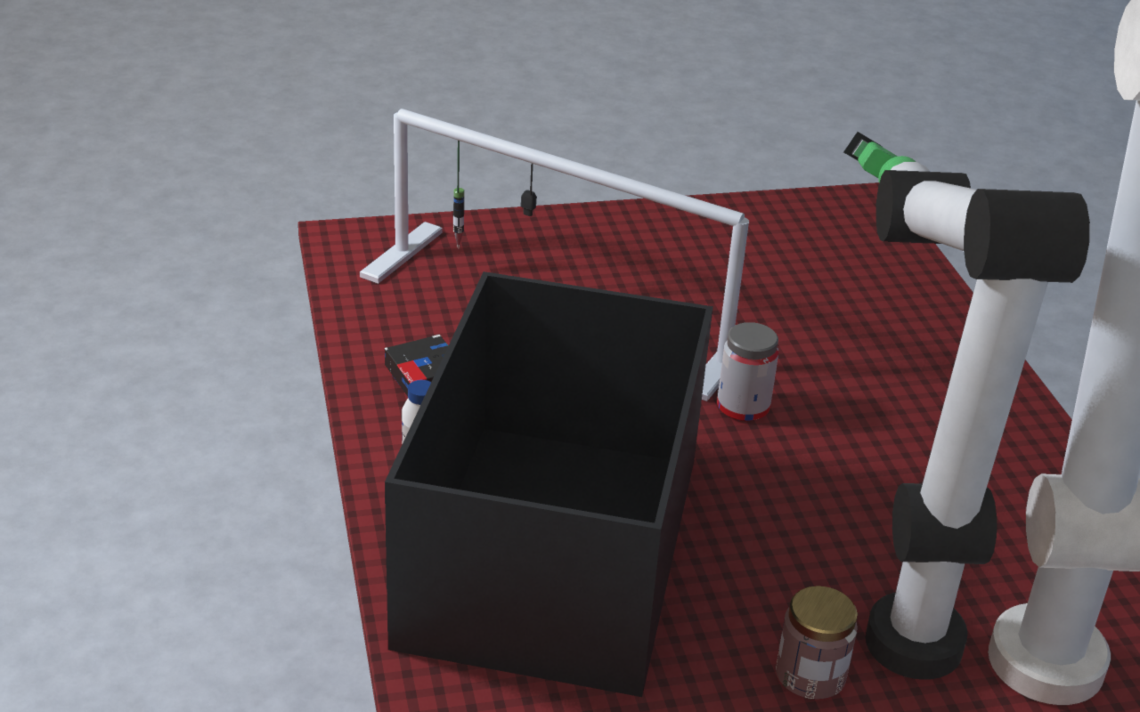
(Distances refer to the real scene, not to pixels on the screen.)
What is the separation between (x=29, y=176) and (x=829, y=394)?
108.46 inches

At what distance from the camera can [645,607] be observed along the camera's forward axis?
4.919ft

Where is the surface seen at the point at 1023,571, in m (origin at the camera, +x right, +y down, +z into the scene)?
(0.498, 0.237, 1.747)

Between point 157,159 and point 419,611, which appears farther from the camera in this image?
point 157,159

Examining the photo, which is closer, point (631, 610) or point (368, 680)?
point (631, 610)

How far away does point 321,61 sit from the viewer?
473.8 centimetres

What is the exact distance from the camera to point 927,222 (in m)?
1.54

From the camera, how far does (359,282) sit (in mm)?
2154

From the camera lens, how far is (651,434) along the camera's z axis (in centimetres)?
185.5

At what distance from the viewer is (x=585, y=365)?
71.58 inches

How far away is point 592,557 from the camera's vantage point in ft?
4.85

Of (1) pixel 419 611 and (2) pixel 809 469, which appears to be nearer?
(1) pixel 419 611

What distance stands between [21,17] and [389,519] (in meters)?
3.90

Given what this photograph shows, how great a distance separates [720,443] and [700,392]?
0.510ft

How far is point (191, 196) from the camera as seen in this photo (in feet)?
13.30

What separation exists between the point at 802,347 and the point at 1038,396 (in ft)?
1.00

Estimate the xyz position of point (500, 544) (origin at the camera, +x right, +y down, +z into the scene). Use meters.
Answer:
(-0.065, 0.177, 1.490)

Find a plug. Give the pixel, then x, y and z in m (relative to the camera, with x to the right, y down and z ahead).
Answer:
[528,202], at (-0.053, -0.198, 2.054)
